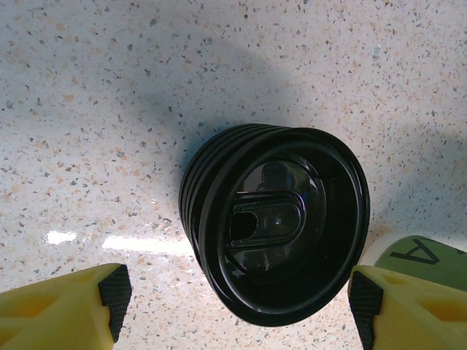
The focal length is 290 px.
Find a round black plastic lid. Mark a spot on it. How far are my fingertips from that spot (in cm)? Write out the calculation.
Where the fingertips would meet: pixel (237, 278), depth ≈ 9.3 cm
Round black plastic lid: pixel (274, 202), depth ≈ 14.3 cm
Ahead = object depth - fingertip depth = 14.3 - 9.3 = 5.0 cm
Right of the fingertips ≈ 1.9 cm
Down from the fingertips ≈ -2.0 cm
Straight-line distance = sqrt(ahead^2 + right^2 + down^2) = sqrt(5.0^2 + 1.9^2 + (-2.0)^2) = 5.7 cm
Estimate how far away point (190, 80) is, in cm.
16.7
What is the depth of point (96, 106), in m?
0.156
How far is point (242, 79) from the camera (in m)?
0.176
